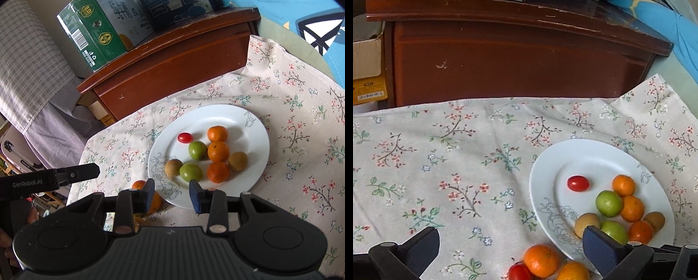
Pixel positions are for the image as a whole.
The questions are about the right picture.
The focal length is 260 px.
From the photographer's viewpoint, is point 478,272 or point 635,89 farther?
point 635,89

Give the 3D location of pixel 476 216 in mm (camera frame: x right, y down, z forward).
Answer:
(-51, 78, 261)

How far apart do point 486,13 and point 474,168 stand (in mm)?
186

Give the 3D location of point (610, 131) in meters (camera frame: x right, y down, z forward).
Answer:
(0.146, -0.017, 0.436)

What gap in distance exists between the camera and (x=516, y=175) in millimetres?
315

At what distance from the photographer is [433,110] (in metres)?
0.352

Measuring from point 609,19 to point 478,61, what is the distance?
21.0 cm

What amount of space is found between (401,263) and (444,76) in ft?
0.989

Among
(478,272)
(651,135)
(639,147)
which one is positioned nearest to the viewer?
(478,272)

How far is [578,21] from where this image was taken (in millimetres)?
331

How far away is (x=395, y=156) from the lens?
0.288 m

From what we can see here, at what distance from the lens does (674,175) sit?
1.312ft

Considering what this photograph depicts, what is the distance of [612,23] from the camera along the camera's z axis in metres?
0.350

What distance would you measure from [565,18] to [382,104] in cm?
37.5

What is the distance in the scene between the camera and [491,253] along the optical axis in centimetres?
23.5

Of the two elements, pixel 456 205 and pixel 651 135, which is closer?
pixel 456 205

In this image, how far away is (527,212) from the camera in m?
0.279

